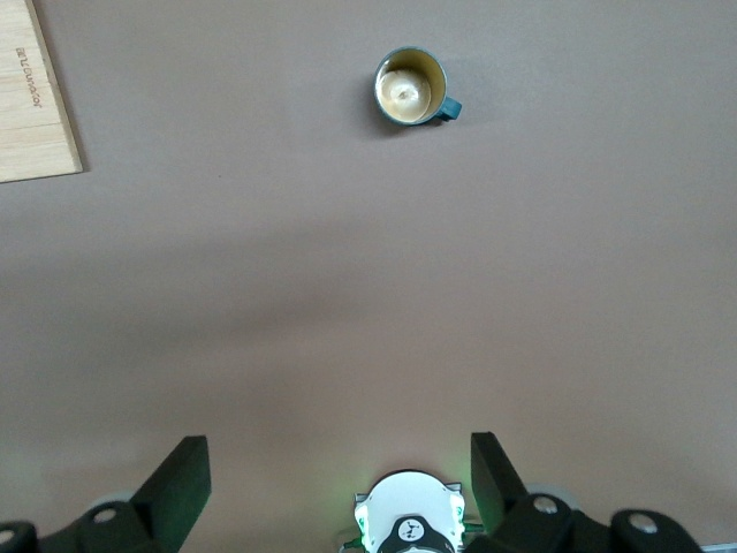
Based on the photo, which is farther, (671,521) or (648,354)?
(648,354)

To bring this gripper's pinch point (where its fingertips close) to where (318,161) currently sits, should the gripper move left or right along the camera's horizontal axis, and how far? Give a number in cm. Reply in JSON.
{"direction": "left", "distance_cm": 6.1}

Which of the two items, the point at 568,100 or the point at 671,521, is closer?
the point at 671,521

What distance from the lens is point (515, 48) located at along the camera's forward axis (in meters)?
0.567

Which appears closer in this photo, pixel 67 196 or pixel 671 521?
pixel 671 521

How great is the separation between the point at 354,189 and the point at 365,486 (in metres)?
0.498

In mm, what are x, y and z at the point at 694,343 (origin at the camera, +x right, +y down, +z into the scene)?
(501, 101, 683)

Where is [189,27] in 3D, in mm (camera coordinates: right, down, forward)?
(-230, -317, 557)

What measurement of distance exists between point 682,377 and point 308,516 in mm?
661

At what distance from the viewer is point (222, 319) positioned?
2.192 feet

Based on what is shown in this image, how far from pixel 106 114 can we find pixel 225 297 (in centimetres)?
29.0

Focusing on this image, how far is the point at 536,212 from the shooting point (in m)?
0.625

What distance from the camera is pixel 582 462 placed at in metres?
0.743

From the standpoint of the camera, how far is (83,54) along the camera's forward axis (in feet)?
1.855

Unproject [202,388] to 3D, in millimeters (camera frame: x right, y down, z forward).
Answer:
(-267, 174, 701)

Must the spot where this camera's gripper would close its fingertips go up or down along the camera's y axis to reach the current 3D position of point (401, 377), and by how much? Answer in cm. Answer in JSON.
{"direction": "down", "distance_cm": 9.5}

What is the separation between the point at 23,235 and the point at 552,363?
80.4 centimetres

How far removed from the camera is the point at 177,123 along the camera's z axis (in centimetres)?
59.0

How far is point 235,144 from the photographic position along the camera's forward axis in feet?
1.962

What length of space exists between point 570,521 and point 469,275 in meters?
0.563

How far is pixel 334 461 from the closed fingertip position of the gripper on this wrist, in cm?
62.9

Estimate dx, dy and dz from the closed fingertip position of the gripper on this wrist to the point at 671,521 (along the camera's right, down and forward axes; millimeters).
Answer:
(77, -6, -67)

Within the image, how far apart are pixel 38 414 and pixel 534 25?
93.2cm

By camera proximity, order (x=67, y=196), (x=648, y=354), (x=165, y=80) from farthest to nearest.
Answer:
(x=648, y=354) > (x=67, y=196) > (x=165, y=80)

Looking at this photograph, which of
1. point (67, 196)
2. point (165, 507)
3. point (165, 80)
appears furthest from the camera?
point (67, 196)

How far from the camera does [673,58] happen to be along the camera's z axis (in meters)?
0.569

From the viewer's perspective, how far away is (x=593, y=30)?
56.0cm
